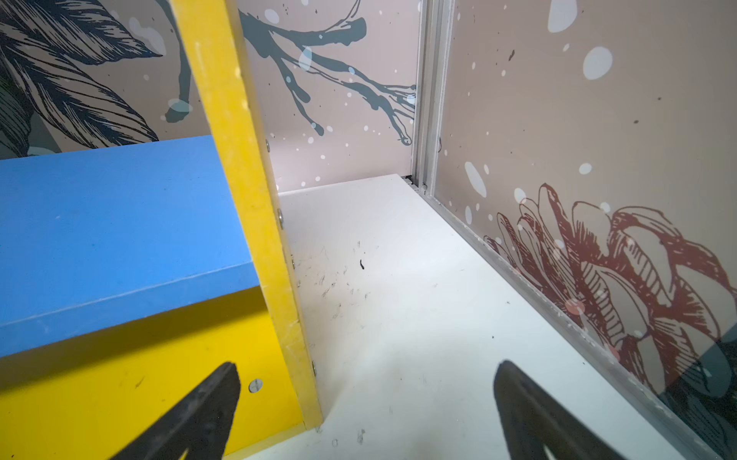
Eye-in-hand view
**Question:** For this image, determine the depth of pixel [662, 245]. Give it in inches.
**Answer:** ~8.0 inches

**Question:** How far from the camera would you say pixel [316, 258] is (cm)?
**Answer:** ~32.5 centimetres

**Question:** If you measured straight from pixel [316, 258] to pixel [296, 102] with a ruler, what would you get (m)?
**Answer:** ~0.262 metres

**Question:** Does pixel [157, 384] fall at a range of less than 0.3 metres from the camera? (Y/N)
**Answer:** Y

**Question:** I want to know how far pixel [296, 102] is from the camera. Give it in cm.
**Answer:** ~43.3 centimetres

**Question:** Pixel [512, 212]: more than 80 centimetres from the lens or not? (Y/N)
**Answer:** N

